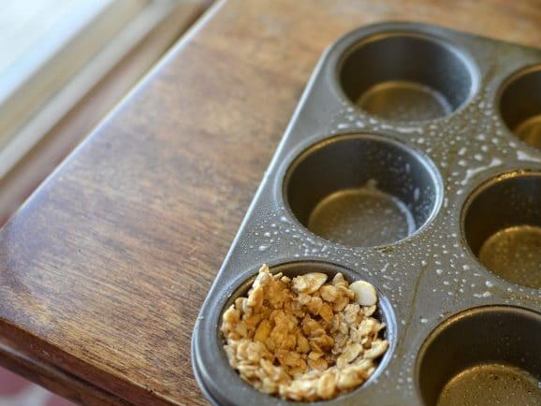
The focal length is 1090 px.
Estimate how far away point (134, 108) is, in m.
0.527
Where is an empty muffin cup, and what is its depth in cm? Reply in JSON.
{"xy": [505, 381], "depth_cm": 45.1}
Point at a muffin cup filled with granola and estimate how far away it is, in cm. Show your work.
Pixel: (304, 334)
Opposite edges: (220, 332), (387, 341)
Size in pixels = √((387 - 220)² + (341 - 332)²) = 167 px
Physical size ≈ 6.6 cm
Distance = focal length × physical size / size in pixels = 1090 × 6.6 / 167 = 43.1 cm
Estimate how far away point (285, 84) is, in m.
0.542
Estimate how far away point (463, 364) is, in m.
0.452
